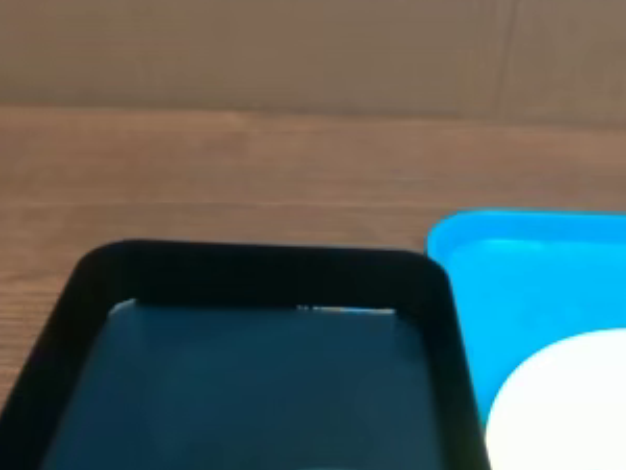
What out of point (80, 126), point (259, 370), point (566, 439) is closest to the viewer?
point (566, 439)

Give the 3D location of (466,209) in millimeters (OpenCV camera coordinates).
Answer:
(109, -18, 481)

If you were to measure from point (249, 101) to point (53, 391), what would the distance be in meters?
0.39

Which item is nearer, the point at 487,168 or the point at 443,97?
the point at 487,168

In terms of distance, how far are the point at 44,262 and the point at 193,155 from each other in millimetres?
163

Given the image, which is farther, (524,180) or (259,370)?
(524,180)

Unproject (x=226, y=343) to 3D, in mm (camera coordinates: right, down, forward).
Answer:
(-44, 56, 348)

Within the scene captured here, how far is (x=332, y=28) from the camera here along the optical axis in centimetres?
58.9

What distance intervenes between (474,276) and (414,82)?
262 millimetres

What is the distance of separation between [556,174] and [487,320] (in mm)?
208

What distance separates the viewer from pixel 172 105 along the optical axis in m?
0.64

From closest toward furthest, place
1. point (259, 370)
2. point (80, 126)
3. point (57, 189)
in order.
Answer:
point (259, 370) < point (57, 189) < point (80, 126)

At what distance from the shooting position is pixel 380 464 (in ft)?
0.95

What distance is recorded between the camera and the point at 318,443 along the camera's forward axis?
296 mm

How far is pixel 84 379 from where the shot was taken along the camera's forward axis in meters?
0.33

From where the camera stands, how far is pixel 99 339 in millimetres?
346

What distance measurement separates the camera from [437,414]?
0.31m

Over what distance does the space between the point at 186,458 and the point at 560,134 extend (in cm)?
44.9

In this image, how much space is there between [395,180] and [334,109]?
0.14 metres

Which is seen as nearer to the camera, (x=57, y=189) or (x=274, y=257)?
(x=274, y=257)

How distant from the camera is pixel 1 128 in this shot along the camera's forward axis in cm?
57.3

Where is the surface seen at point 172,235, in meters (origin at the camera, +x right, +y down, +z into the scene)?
(-0.091, 0.000, 0.441)

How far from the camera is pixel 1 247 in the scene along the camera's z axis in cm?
42.4
